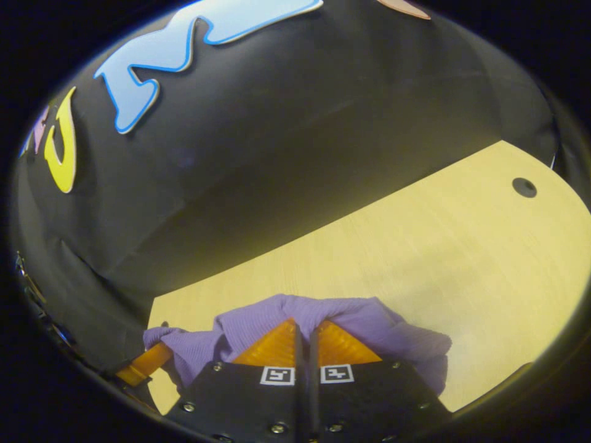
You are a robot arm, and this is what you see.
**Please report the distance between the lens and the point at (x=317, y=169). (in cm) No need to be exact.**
28

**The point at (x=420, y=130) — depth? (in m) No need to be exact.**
0.24

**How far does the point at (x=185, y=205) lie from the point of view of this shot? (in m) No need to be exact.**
0.30

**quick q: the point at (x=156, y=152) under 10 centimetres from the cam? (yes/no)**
No.

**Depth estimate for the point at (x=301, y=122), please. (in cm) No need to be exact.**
23

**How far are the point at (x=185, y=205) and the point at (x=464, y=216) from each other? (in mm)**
440

